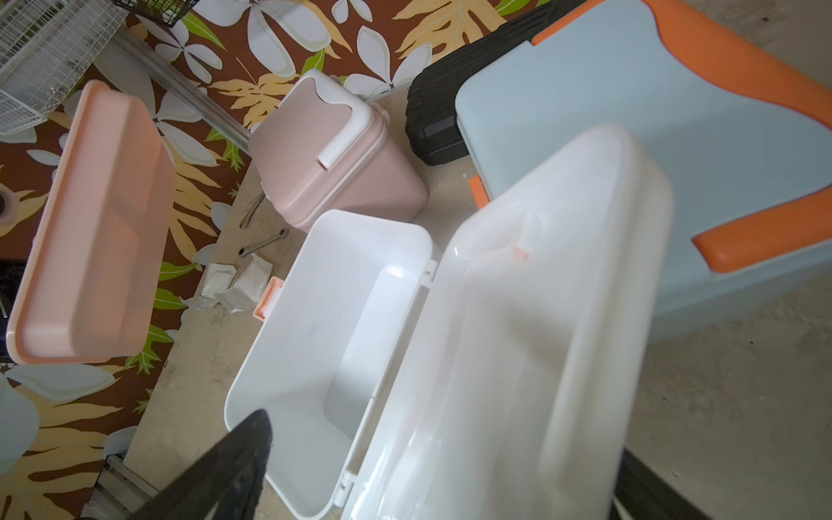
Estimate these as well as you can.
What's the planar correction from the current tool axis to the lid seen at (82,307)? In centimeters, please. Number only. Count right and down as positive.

(-24.9, 4.0)

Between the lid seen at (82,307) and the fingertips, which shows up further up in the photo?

the lid seen at (82,307)

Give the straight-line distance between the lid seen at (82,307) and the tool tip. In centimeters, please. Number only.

27.7

